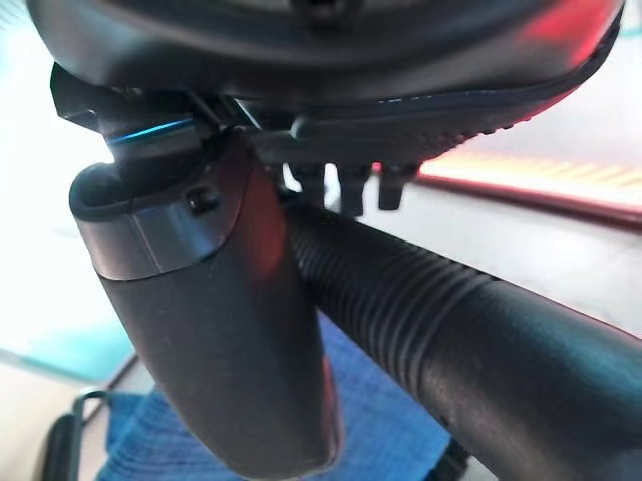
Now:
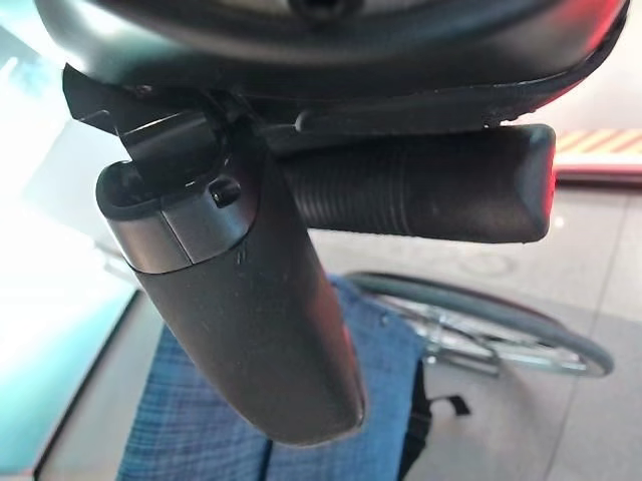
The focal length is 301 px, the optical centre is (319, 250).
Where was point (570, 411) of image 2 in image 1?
out of view
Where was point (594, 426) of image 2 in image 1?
out of view
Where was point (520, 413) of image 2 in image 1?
out of view
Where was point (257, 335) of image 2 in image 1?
moved
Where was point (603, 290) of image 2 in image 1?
out of view
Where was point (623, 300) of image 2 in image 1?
out of view
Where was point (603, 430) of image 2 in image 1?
out of view
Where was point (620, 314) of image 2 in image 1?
out of view
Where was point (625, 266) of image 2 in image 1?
out of view
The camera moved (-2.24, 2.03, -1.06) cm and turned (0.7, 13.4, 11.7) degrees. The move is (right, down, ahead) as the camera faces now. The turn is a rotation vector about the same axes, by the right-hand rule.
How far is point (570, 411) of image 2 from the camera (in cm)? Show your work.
Match in image 1: out of view, so can't triangulate
Depth ≈ 55.2 cm
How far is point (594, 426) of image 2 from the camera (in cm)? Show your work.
Match in image 1: out of view, so can't triangulate
Depth ≈ 52.3 cm
